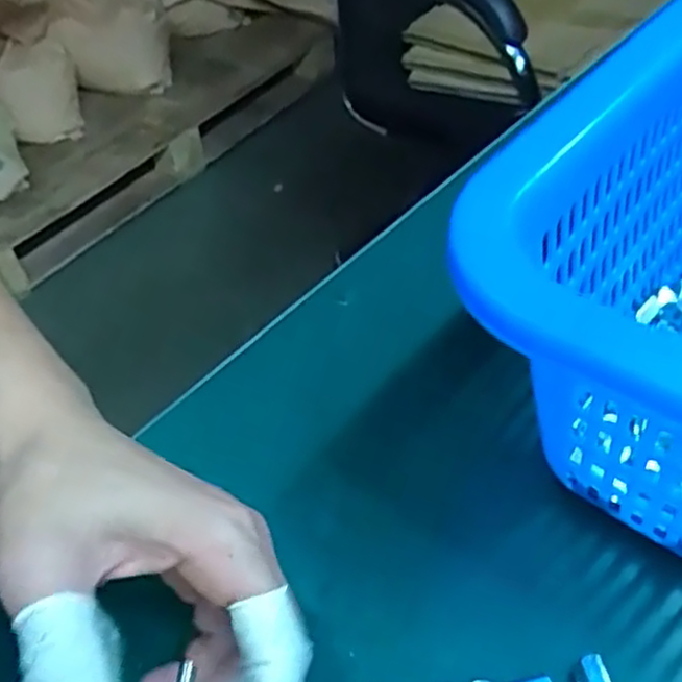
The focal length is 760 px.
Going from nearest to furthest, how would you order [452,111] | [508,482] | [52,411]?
[52,411] → [508,482] → [452,111]

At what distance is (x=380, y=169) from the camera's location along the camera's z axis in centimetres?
164.4

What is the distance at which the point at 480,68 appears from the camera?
3.732 ft

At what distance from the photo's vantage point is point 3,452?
0.788 feet

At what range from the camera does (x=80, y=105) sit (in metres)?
1.85

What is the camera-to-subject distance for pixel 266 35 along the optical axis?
2003 millimetres

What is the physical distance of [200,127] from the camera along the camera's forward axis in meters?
1.79

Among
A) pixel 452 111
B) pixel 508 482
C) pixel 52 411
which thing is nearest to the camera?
pixel 52 411

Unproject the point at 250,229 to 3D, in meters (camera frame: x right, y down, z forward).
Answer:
(-0.197, -0.241, 1.766)

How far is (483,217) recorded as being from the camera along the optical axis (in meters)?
0.24

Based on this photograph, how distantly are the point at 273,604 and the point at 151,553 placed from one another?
4.0cm

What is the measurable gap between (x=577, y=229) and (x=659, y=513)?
0.11 metres

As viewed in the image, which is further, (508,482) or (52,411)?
(508,482)

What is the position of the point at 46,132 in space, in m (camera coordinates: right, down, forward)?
(-0.615, -0.428, 1.710)

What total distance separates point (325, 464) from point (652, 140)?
0.19 metres

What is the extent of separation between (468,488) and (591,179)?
13.3 centimetres

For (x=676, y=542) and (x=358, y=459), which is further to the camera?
(x=358, y=459)

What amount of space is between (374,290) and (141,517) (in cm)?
21.2

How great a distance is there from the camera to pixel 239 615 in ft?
0.74

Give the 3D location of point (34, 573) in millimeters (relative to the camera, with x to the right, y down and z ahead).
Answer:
(-81, 63, 204)

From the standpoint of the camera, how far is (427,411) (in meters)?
0.35

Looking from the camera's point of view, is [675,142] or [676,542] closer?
[676,542]

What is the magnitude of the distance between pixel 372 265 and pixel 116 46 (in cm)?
157.9
